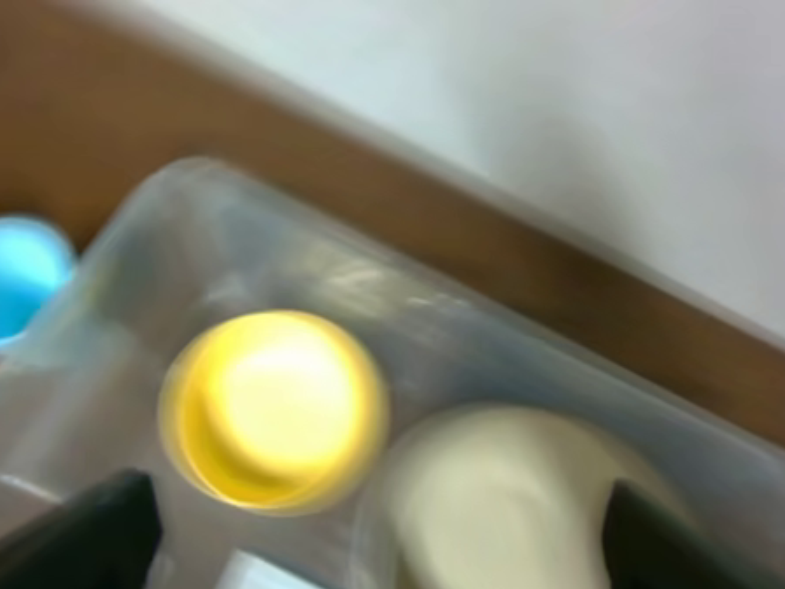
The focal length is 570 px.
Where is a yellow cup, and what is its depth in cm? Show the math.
Location: (274, 409)
Edge pixels: (273, 312), (273, 512)
Size in the image = 512 - 312 = 200 px
True size ≈ 12.0 cm
Distance from the camera = focal length * true size / size in the image = 570 * 12.0 / 200 = 34.2 cm
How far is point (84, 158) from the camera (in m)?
0.44
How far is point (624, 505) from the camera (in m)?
0.08
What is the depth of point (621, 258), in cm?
46.3
